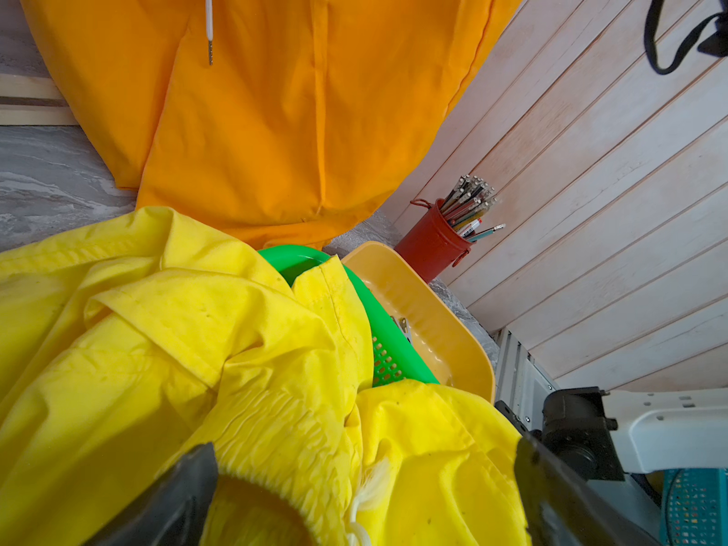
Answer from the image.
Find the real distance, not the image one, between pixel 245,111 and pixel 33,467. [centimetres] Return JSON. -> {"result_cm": 23.4}
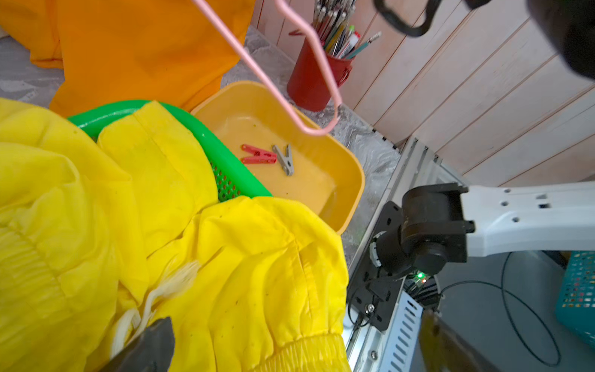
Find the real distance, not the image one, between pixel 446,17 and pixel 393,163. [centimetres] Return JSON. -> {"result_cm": 25.8}
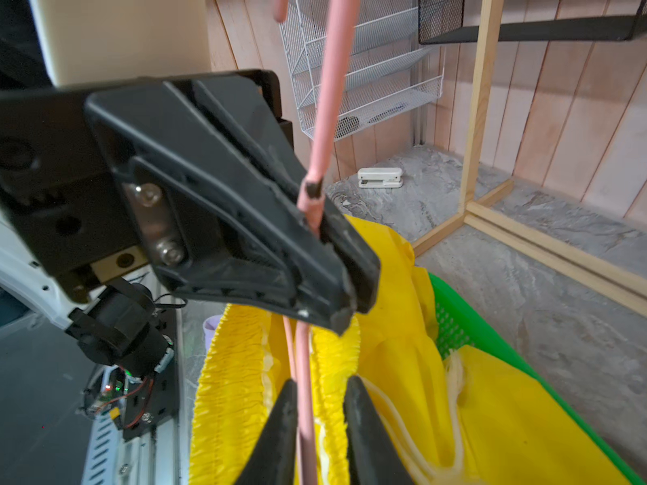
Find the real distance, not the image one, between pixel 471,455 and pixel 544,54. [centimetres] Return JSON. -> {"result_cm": 61.0}
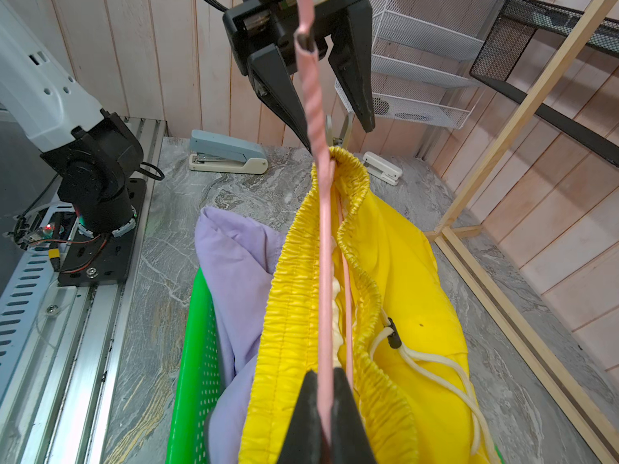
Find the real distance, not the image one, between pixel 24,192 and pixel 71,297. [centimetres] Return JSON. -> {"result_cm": 20.9}
